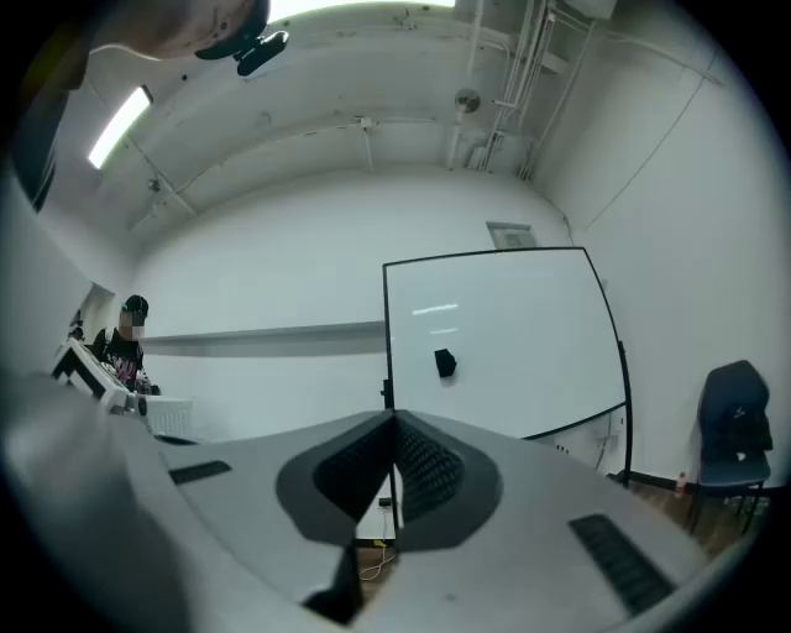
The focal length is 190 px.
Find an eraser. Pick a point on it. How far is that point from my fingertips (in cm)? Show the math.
Where the fingertips would meet: at (385, 403), depth: about 10.7 cm
Eraser: at (446, 361), depth: about 72.0 cm
Forward = object depth - fingertip depth = 72.0 - 10.7 = 61.3 cm
Right of the fingertips: about 20.6 cm
Down from the fingertips: about 13.2 cm
Distance = sqrt(forward^2 + right^2 + down^2) = sqrt(61.3^2 + 20.6^2 + 13.2^2) = 66.0 cm
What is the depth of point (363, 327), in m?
1.104
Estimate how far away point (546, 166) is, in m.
1.356
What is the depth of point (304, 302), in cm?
105.2
